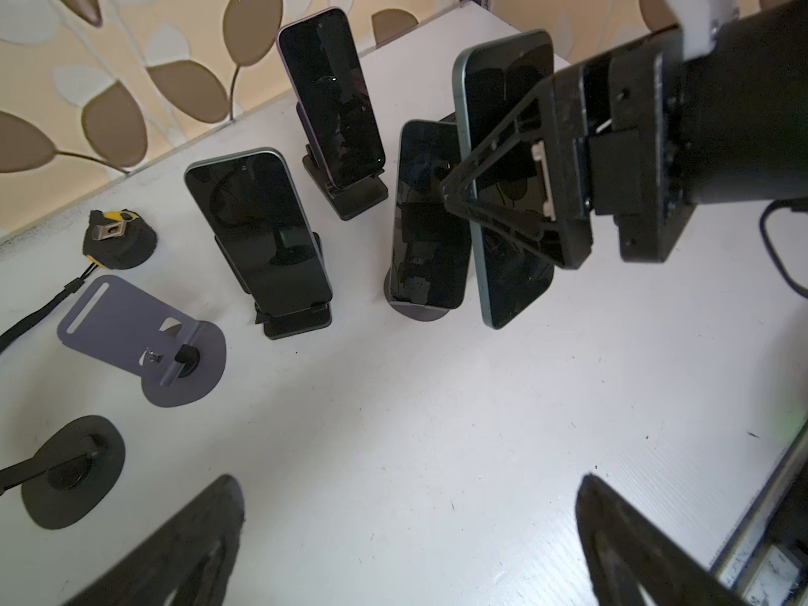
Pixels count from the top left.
Please say which is farther from the gripper's fingertips: the empty lavender stand at [137, 325] or the teal-rimmed phone at [258, 236].
The empty lavender stand

The black folding stand at [300, 320] fixed: must the gripper move left to align with it? Reply YES or NO.
YES

The empty lavender stand at [137, 325] is the destination. Which way should the purple-rimmed phone at [331, 100] be pushed: left or right?
Left

